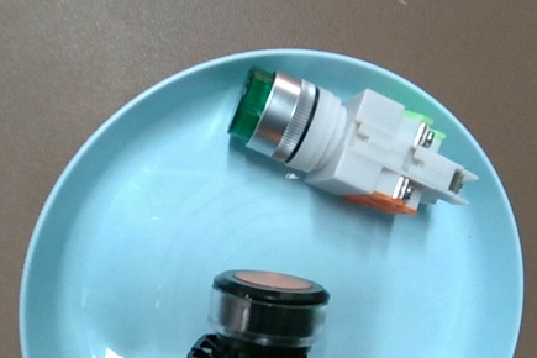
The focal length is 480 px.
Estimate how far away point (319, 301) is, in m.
0.149
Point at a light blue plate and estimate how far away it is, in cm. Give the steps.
Position in the image: (158, 206)
Opposite edges: (26, 262), (521, 264)
Size in the image = √((521 − 26)² + (264 − 262)²) = 495 px
Real size ≈ 17.9 cm
Distance from the camera = focal length × real size ÷ size in the image = 480 × 17.9 ÷ 495 = 17.4 cm
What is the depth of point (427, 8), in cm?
18.5
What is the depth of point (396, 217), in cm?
19.0
